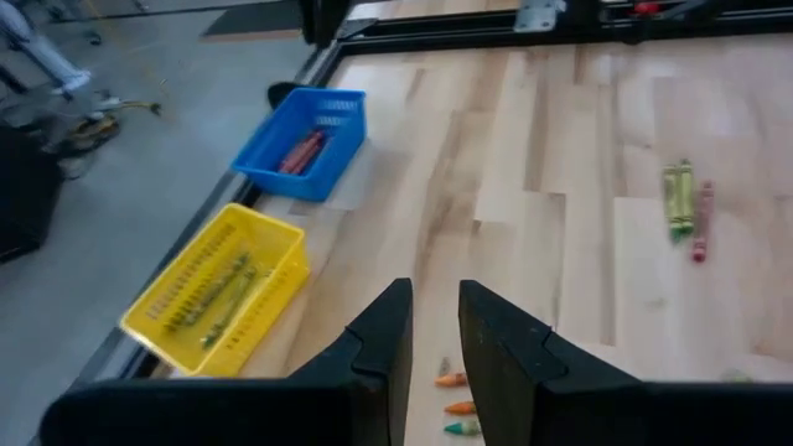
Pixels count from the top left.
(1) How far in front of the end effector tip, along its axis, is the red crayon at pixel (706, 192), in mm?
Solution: Approximately 262 mm
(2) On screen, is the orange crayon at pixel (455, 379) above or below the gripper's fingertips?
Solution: Below
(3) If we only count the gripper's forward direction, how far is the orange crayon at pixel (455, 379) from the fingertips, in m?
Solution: Approximately 0.163 m
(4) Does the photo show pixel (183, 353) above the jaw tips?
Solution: No
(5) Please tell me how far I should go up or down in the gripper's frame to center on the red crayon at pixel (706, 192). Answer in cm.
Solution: 4.1 cm down
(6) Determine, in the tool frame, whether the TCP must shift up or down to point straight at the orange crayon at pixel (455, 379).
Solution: Down
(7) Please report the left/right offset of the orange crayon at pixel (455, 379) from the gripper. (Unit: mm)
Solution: 33 mm to the right
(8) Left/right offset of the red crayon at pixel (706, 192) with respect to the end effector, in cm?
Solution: 27.4 cm to the right
